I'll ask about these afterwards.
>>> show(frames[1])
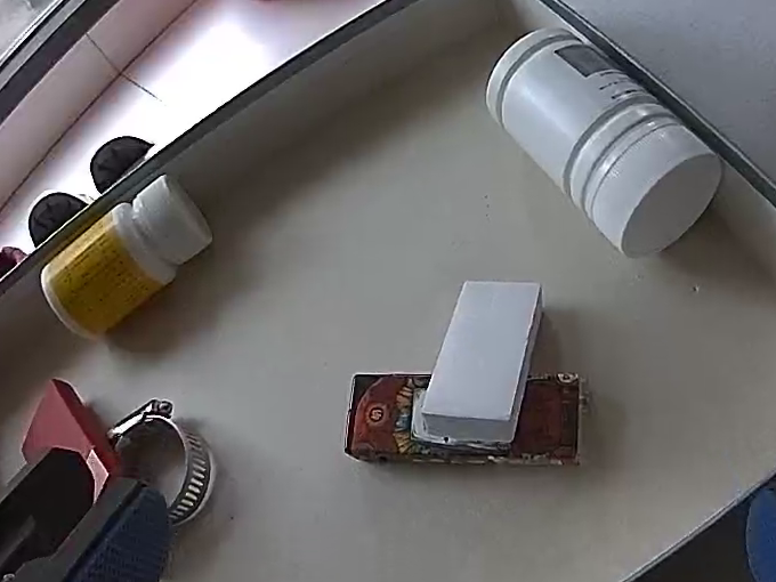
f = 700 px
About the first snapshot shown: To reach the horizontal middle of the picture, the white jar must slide left.
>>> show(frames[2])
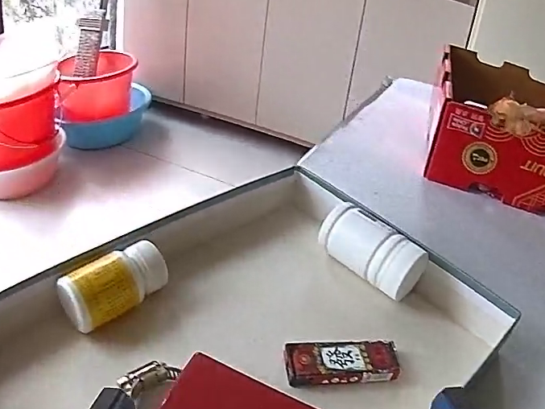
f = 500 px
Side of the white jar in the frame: right.
